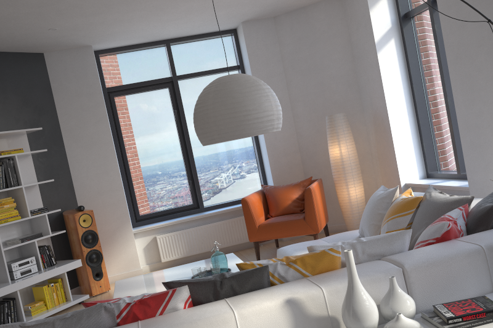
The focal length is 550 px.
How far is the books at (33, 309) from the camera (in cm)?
588.6
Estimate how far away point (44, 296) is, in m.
6.00
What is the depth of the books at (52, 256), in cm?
617.2
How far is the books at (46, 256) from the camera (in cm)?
615.1
